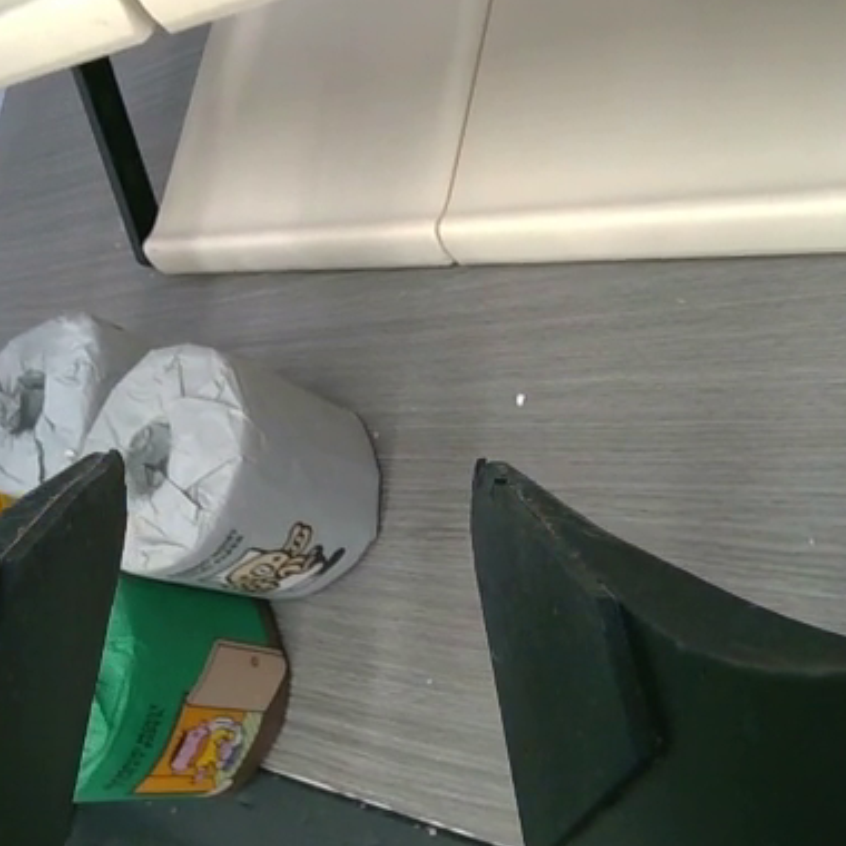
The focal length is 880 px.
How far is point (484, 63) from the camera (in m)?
0.442
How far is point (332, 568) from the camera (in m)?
0.421
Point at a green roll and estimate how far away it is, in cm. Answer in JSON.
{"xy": [188, 704], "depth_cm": 37.9}
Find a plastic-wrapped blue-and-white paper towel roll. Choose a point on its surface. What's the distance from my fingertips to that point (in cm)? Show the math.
Where the fingertips would meet: at (292, 487), depth: about 14.9 cm
Plastic-wrapped blue-and-white paper towel roll: at (252, 477), depth: about 35.7 cm
Forward = object depth - fingertip depth = 35.7 - 14.9 = 20.8 cm
Right of the fingertips: about -2.0 cm
Down from the fingertips: about 2.1 cm
Distance = sqrt(forward^2 + right^2 + down^2) = sqrt(20.8^2 + (-2.0)^2 + 2.1^2) = 21.0 cm
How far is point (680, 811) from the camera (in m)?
0.067
